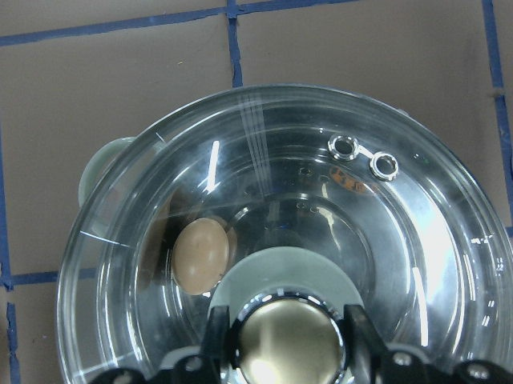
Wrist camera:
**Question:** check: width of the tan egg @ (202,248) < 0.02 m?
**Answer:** no

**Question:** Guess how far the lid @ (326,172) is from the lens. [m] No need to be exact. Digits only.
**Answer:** 0.24

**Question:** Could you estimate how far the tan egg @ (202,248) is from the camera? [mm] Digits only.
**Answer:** 267

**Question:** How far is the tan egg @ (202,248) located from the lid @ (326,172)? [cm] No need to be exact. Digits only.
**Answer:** 10

